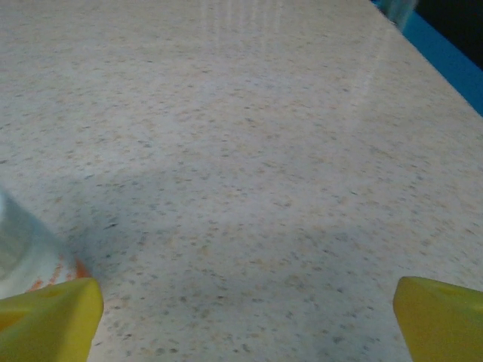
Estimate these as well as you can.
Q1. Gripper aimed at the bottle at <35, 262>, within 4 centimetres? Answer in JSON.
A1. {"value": false}

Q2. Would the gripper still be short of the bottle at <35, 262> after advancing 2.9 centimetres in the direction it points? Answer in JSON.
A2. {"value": false}

